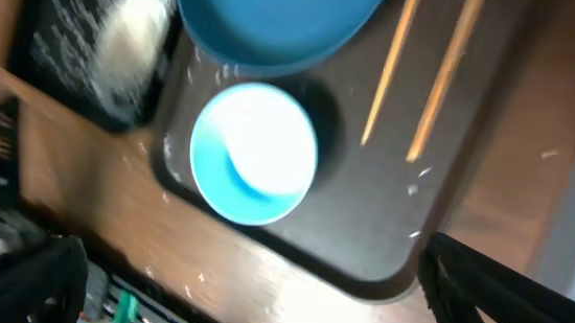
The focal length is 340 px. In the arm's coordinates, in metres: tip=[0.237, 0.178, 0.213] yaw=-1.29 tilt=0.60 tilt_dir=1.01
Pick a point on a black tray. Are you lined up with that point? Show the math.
Black tray: pixel (377, 201)
Going straight down, the gripper lands at: (353, 181)
Error right in the image ≈ 0.021 m
Error up in the image ≈ -0.015 m
Image right, in the arm's axes = (cos(yaw), sin(yaw)) = (cos(-1.29), sin(-1.29)) = (0.277, -0.961)
Image up, in the arm's axes = (-sin(yaw), cos(yaw)) = (0.961, 0.277)
Move = error right × image right + error up × image up = 0.021 × (0.277, -0.961) + (-0.015) × (0.961, 0.277) = (-0.009, -0.024) m
Target = tip + move = (0.237, 0.178) + (-0.009, -0.024) = (0.228, 0.154) m
Distance to move = √((-0.009)² + (-0.024)²) = 0.026 m
Lined up (within 0.02 m)? 0.026 ≥ 0.02, so no
